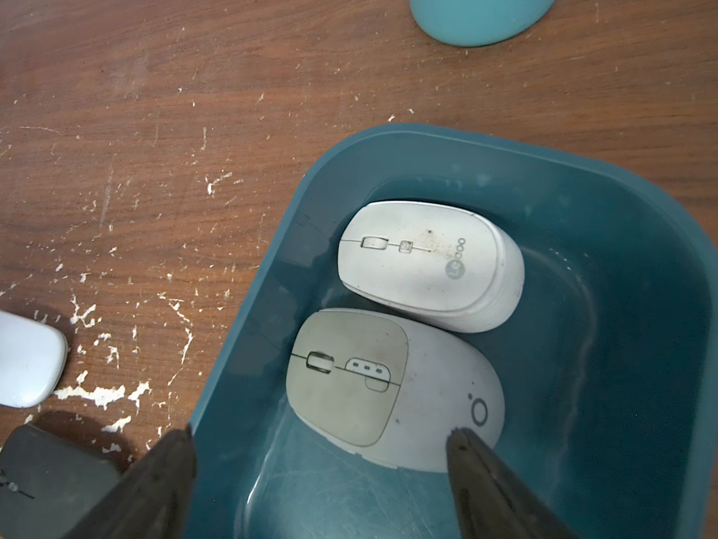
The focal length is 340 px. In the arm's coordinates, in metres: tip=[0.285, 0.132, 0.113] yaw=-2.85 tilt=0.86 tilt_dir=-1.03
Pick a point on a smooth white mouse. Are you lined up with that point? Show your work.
Smooth white mouse: at (389, 382)
Spot straight below the gripper: (356, 432)
Offset right in the image ≈ 0.016 m
Offset up in the image ≈ 0.019 m
Image right, in the arm's axes = (cos(yaw), sin(yaw)) = (cos(-2.85), sin(-2.85)) = (-0.958, -0.287)
Image up, in the arm's axes = (-sin(yaw), cos(yaw)) = (0.287, -0.958)
Move = offset right × image right + offset up × image up = 0.016 × (-0.958, -0.287) + 0.019 × (0.287, -0.958) = (-0.010, -0.023) m
Goal = tip + move = (0.285, 0.132) + (-0.010, -0.023) = (0.275, 0.109) m
Length of the move = √((-0.010)² + (-0.023)²) = 0.025 m
Lined up (within 0.02 m)? 0.025 ≥ 0.02, so no
